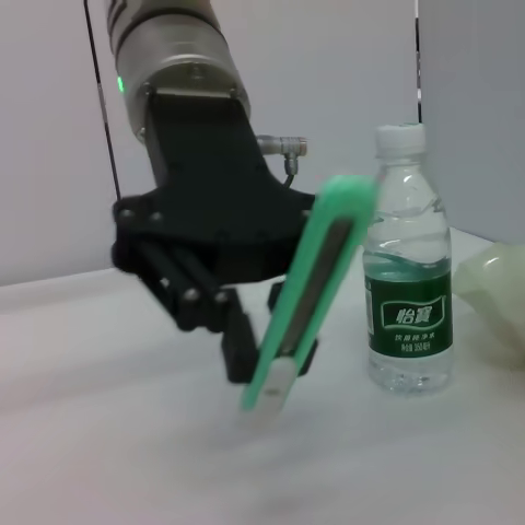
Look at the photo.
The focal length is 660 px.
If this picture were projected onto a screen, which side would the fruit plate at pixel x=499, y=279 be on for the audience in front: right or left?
Right
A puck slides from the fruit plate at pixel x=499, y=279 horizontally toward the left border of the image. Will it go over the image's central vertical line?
Yes
